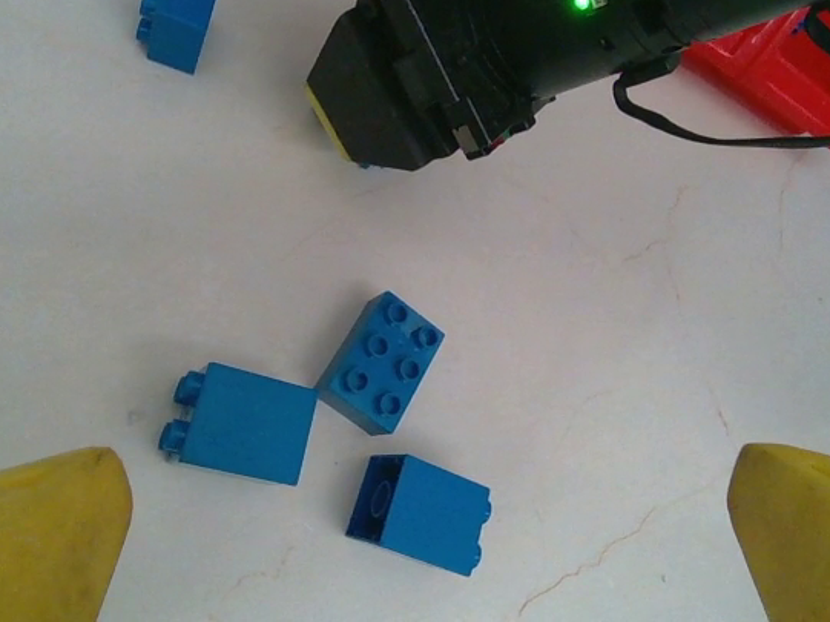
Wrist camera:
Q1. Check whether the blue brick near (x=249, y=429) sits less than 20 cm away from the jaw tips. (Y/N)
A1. Y

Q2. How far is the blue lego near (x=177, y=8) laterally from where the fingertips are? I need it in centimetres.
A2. 9.3 cm to the left

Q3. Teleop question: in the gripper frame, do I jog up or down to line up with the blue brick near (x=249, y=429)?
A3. down

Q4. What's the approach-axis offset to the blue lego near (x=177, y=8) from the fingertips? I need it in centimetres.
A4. 17.3 cm

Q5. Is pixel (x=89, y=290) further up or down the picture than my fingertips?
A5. up

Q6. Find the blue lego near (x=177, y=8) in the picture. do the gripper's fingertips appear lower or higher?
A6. lower

